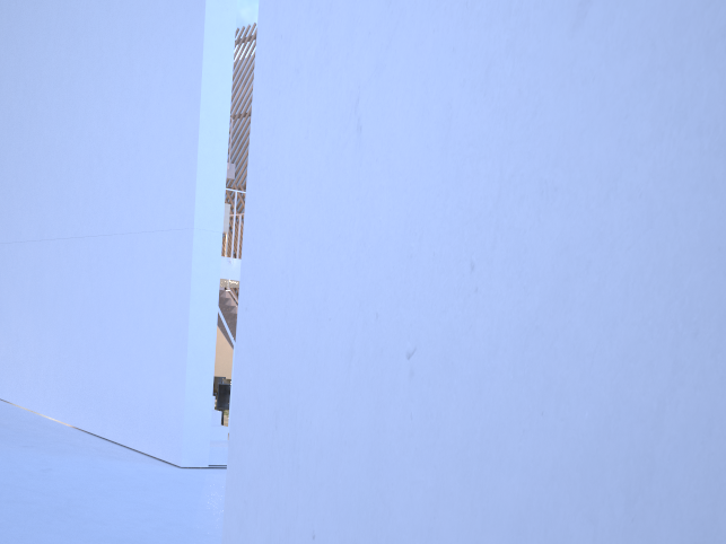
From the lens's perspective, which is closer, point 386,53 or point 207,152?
point 386,53

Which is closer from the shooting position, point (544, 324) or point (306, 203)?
point (544, 324)

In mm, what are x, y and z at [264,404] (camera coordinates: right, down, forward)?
(-126, 160, 1247)

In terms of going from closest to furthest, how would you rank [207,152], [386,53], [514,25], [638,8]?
1. [638,8]
2. [514,25]
3. [386,53]
4. [207,152]

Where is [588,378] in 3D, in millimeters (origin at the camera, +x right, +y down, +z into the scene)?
(191, 86, 828)

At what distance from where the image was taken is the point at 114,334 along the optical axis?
6.82 m

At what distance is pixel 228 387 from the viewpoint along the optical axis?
8.04 m

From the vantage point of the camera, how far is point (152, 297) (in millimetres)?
6331

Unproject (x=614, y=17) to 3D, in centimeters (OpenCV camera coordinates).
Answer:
(19, -18, 88)

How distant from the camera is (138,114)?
6.68 meters

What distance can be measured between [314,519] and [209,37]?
16.9ft

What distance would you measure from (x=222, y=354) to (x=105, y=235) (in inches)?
180

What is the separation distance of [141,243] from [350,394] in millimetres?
5620

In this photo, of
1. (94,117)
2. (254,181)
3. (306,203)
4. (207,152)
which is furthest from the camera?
(94,117)

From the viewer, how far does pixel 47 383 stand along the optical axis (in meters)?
7.95

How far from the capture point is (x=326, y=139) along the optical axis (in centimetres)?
120

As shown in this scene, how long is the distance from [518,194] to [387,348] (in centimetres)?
21

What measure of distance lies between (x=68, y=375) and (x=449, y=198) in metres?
7.02

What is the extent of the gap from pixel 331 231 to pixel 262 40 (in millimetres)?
291

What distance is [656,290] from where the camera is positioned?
2.60ft

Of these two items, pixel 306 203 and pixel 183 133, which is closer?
pixel 306 203

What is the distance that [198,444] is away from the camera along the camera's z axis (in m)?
5.91

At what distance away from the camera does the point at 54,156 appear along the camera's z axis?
26.1 feet
